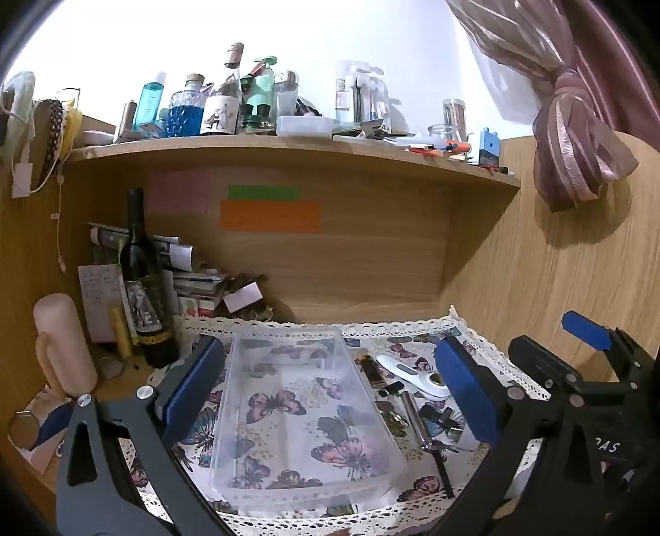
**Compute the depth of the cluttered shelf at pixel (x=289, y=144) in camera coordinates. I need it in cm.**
~27 cm

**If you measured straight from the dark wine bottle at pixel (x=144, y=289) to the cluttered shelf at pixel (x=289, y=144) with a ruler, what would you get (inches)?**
~11 in

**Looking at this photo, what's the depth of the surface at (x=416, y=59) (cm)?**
~46 cm

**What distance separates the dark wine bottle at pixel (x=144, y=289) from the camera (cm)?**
~30 cm

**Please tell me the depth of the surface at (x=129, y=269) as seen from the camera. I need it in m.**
~0.29 m

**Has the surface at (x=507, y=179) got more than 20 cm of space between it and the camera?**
yes

